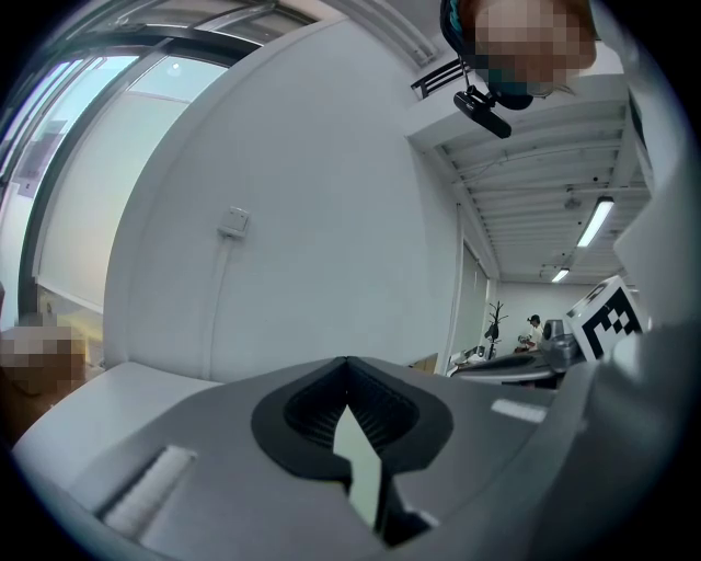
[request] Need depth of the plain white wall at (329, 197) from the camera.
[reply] 65.2cm
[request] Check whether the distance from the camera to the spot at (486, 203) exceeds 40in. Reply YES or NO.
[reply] YES
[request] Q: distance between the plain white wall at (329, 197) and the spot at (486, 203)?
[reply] 245.0cm
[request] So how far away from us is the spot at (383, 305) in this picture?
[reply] 85.9cm
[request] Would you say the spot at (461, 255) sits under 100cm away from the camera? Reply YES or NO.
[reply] NO
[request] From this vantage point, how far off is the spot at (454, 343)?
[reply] 218.8cm
